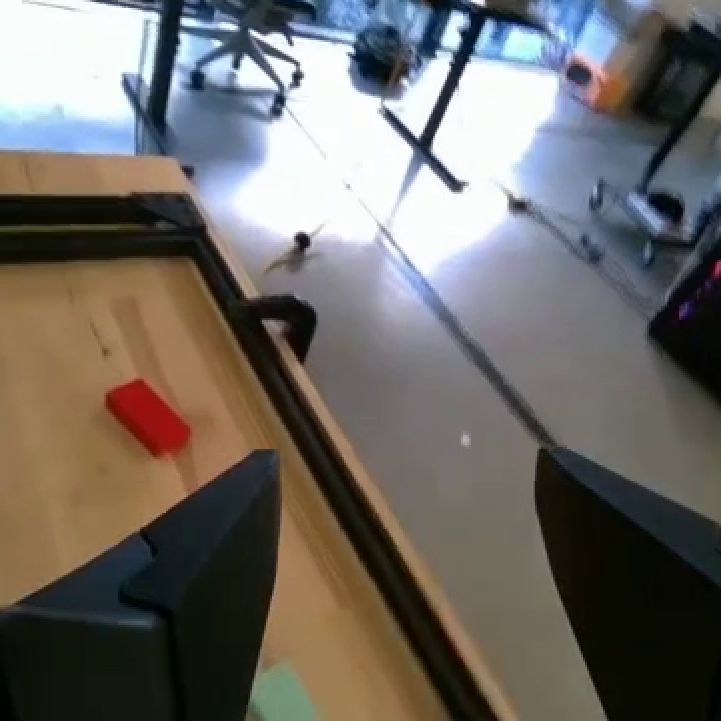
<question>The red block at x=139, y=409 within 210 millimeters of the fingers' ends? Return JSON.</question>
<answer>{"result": false}</answer>
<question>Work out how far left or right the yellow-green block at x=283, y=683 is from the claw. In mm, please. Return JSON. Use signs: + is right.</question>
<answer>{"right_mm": -53}</answer>
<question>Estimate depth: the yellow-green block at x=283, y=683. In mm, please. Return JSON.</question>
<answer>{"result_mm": 375}</answer>
